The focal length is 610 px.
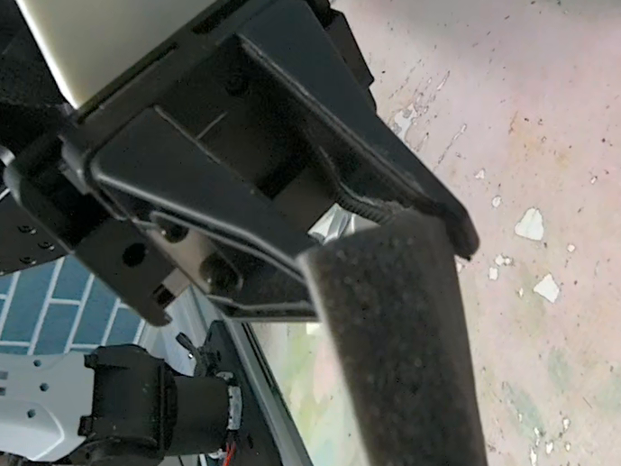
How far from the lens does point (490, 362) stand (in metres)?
0.351

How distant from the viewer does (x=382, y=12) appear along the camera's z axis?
1.649 ft

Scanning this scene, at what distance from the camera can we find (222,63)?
167mm

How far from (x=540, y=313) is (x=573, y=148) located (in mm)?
86

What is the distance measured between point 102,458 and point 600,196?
427 millimetres

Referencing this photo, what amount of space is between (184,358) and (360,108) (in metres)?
0.628

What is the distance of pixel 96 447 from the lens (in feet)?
1.773

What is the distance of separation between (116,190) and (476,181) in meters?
0.266

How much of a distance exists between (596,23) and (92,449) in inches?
18.72

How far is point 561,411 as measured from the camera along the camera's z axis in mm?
307

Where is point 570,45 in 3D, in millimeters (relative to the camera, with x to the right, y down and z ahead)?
(151, -100, 322)

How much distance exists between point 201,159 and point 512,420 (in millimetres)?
252

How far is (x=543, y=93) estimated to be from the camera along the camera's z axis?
33.7 cm

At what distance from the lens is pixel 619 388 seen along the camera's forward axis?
28.0cm

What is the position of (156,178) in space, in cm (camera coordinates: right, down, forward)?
(-3.6, -1.3, 15.7)

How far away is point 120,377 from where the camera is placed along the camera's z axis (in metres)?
0.559

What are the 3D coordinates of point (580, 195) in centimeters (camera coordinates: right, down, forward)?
(14.6, -1.9, 30.8)

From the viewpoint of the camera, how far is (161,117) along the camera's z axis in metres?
0.161
